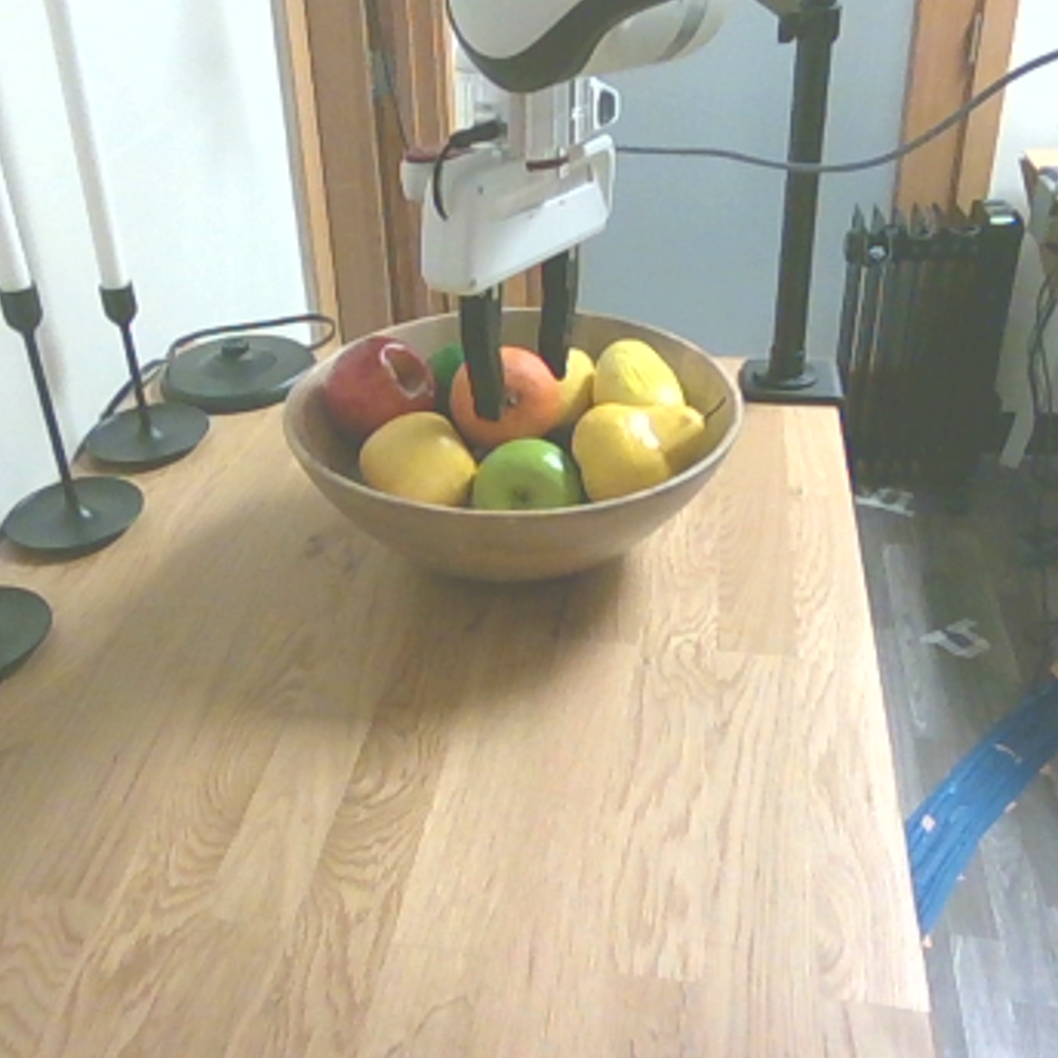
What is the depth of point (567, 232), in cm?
82.7
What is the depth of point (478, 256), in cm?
73.6
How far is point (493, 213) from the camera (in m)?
0.746
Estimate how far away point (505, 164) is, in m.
0.742
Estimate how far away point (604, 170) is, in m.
0.851
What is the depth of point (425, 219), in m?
0.731
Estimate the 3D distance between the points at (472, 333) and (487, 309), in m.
0.025
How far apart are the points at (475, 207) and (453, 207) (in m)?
0.013
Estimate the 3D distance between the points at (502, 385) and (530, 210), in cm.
11.6
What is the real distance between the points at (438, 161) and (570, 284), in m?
0.189
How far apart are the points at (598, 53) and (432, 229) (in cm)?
15.6
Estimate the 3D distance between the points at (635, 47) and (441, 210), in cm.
14.6
